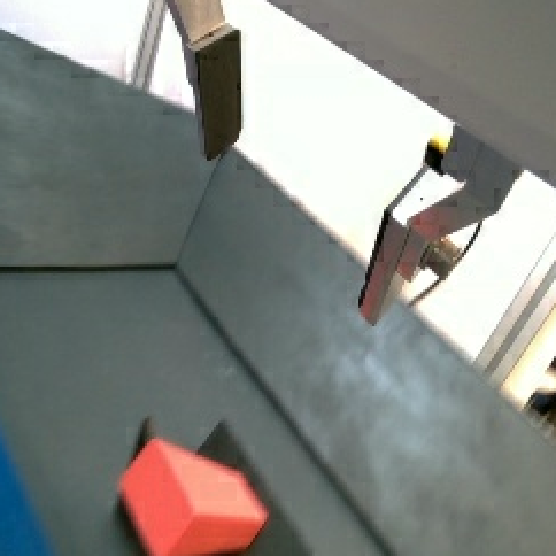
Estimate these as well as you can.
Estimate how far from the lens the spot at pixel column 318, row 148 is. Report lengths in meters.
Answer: Approximately 0.680 meters
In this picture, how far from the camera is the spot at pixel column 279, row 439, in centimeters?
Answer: Approximately 42.5 centimeters
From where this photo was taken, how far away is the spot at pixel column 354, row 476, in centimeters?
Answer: Approximately 41.1 centimeters
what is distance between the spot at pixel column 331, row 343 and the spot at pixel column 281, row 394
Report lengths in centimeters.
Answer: Approximately 8.6 centimeters
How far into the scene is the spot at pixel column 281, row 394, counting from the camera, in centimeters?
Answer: Approximately 46.0 centimeters
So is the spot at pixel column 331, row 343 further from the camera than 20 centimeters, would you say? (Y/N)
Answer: Y
